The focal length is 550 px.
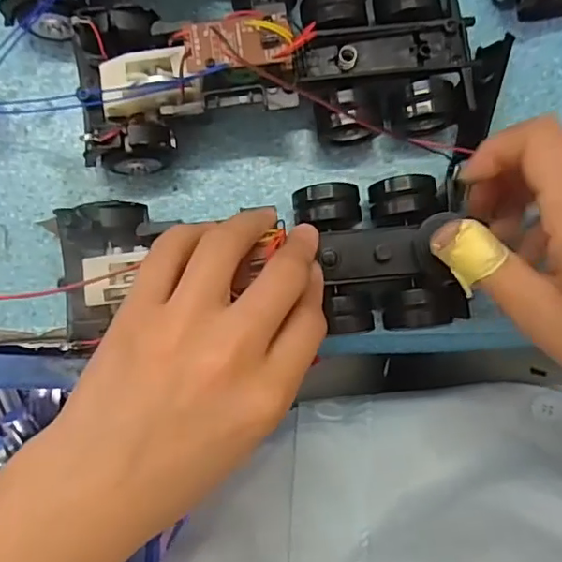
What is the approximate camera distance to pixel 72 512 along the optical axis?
0.642 ft

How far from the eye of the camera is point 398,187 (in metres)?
0.264

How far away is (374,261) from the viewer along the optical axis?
0.825 feet

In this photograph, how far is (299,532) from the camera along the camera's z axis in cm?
30.1

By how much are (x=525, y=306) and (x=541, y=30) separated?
6.79 inches

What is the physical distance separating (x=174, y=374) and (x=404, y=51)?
193 mm

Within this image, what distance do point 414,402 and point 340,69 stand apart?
0.212 m

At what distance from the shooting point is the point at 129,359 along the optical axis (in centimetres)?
19.3

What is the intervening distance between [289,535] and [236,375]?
5.99 inches

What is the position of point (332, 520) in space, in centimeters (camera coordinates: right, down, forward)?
(2.9, 13.4, 31.3)

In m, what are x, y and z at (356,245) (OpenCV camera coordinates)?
(0.035, -0.016, 0.254)

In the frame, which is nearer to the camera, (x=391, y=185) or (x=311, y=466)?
(x=391, y=185)

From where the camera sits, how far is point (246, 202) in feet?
0.945

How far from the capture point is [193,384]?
18.8 cm

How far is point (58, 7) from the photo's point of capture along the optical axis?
0.260 meters

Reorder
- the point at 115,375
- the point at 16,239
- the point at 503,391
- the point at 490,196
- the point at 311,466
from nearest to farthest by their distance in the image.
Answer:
the point at 115,375 → the point at 490,196 → the point at 16,239 → the point at 311,466 → the point at 503,391

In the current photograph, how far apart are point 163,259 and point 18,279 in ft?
0.388

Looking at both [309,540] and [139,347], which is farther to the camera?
[309,540]

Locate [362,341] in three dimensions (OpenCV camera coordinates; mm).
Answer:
(51, 38, 349)

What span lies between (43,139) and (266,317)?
0.571 feet

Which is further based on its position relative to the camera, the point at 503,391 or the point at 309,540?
the point at 503,391

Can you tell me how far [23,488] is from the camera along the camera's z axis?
19.8cm

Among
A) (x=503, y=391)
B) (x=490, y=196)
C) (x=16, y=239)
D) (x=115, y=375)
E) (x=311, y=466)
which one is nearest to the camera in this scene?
(x=115, y=375)
